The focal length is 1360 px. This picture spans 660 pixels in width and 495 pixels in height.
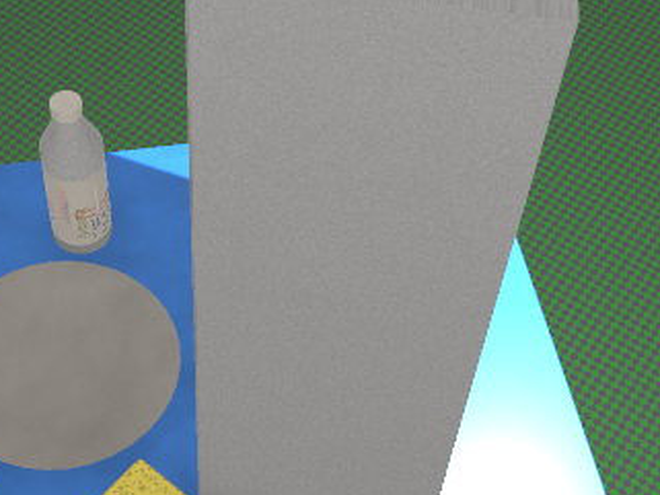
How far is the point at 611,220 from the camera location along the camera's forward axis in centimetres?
241.4

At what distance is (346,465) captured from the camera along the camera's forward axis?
3.661ft

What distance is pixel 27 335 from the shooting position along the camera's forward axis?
132.5cm

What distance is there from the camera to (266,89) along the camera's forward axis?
30.29 inches

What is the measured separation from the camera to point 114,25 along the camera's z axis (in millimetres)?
2622

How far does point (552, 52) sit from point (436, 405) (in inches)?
14.75

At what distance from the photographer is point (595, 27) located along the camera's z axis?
8.845 ft

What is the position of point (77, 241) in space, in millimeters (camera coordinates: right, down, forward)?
(-258, -6, 1375)

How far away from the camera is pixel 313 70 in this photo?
29.62 inches

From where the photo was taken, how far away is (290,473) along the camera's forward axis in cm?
114.2

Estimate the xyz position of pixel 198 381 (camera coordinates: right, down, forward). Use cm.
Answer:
(-10.1, 10.3, 104.2)

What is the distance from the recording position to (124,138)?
8.055 ft

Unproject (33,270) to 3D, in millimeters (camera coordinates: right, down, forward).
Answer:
(-298, 23, 1357)
